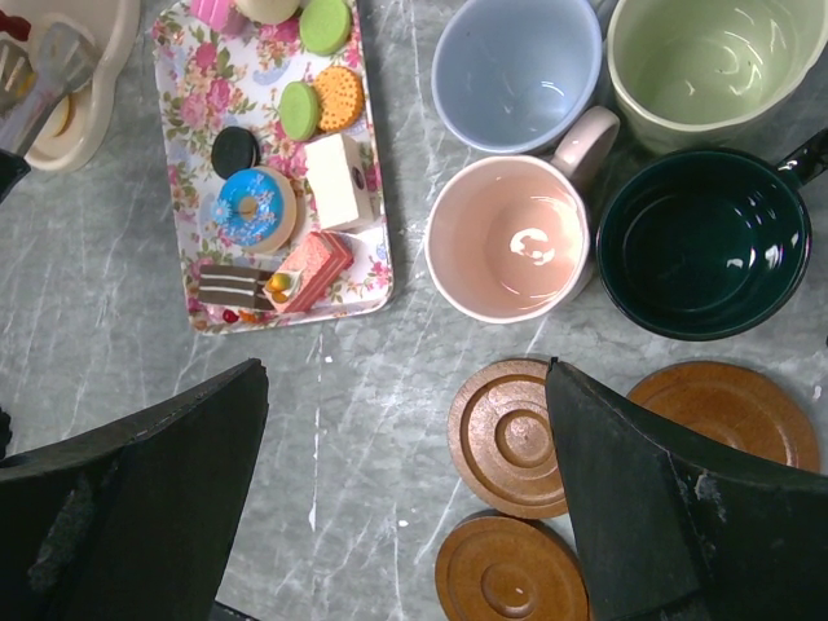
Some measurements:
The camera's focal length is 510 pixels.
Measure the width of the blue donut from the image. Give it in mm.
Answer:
59 mm
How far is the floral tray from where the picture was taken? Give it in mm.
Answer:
447 mm
